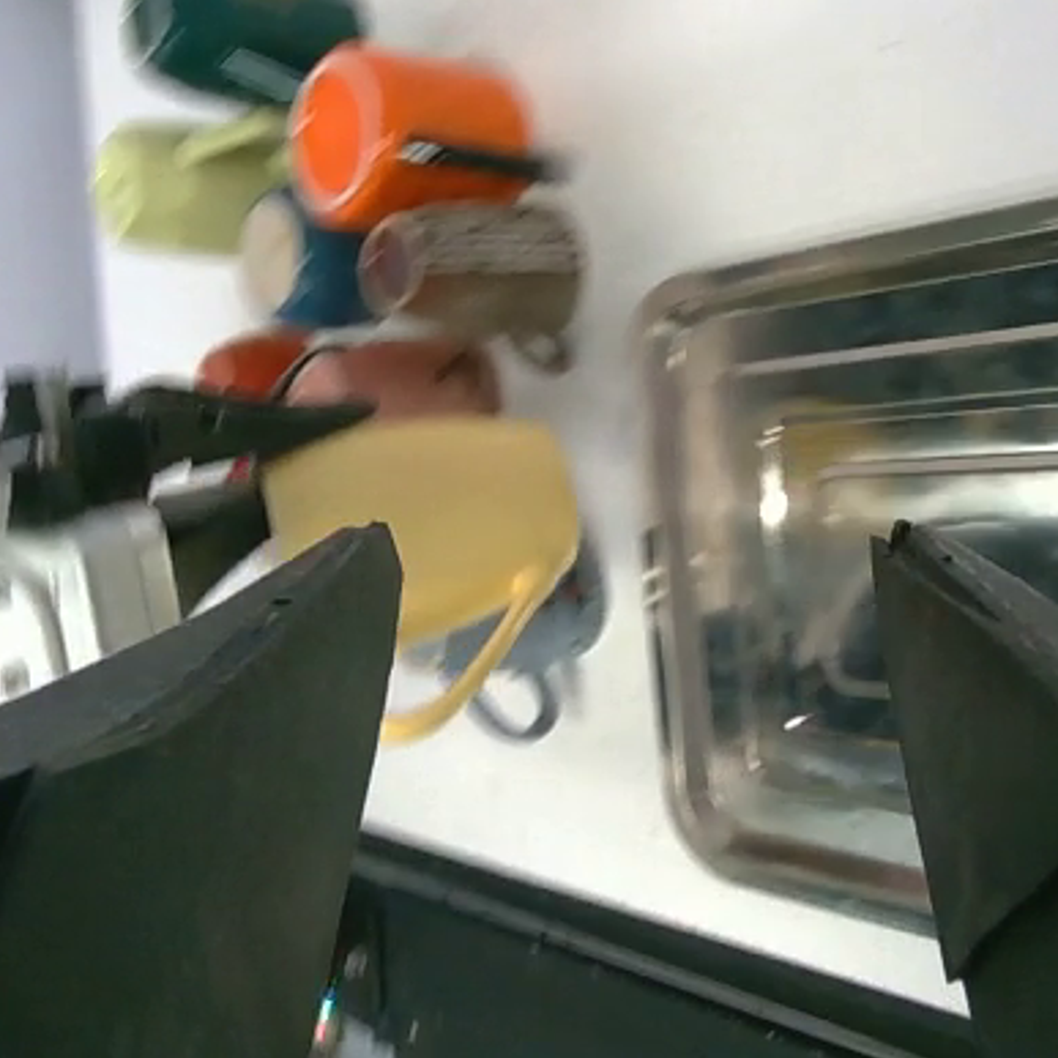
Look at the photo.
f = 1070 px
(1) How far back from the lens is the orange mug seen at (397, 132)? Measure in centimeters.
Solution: roughly 46.9 cm
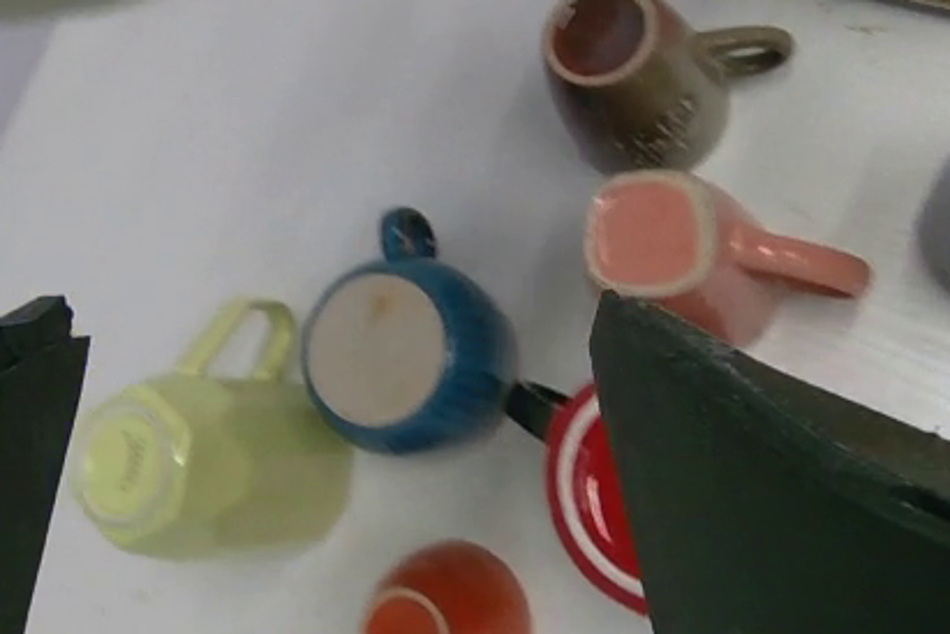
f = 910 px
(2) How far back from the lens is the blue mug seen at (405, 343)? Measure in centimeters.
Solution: roughly 35.9 cm
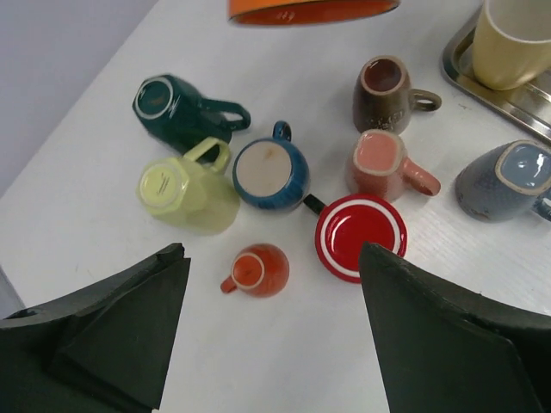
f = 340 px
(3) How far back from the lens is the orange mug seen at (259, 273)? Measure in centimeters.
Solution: roughly 35.3 cm
